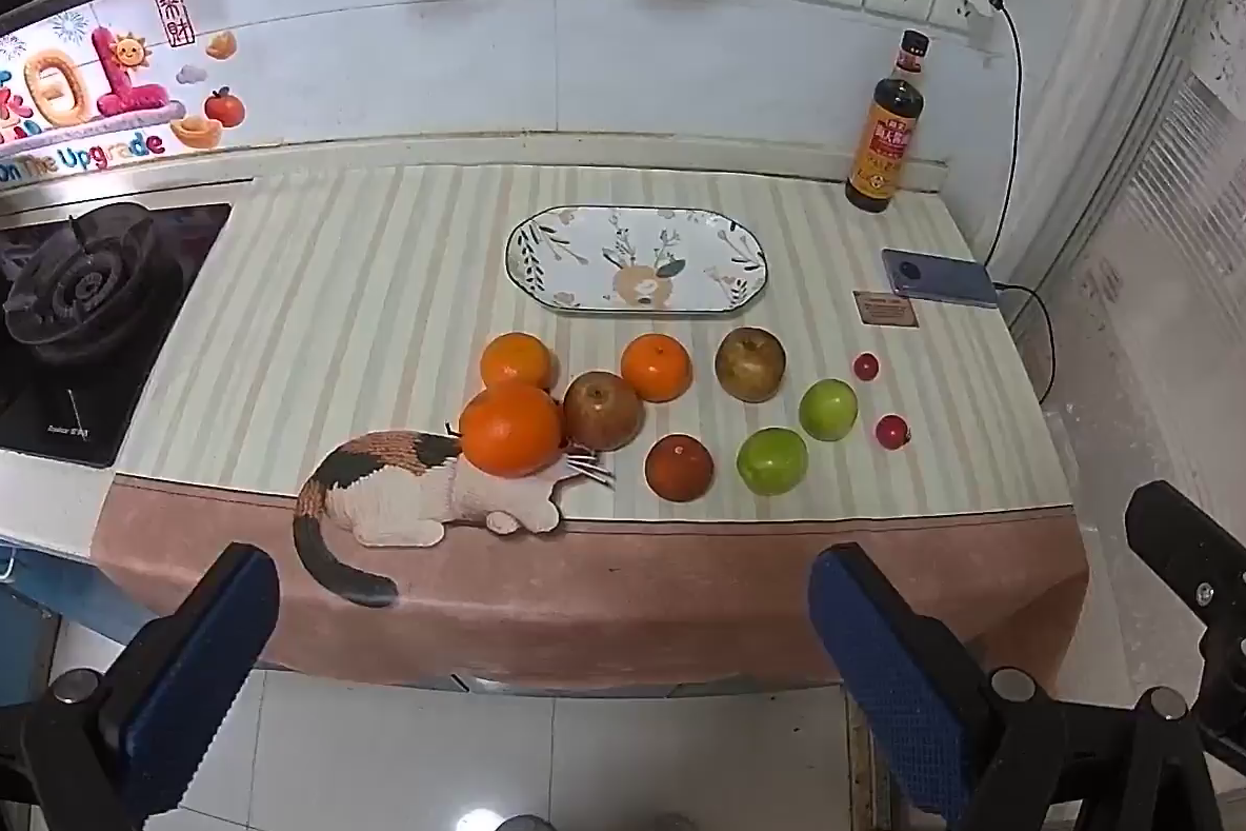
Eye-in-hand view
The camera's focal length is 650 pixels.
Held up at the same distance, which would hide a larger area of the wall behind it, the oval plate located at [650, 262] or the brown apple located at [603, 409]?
The oval plate
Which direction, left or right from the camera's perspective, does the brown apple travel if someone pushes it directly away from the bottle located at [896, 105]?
Left
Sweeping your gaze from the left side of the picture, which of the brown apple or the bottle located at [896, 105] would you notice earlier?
The brown apple
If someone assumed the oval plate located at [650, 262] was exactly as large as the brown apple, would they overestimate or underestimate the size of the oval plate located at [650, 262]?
Underestimate
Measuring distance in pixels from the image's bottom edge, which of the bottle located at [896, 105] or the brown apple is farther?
The bottle
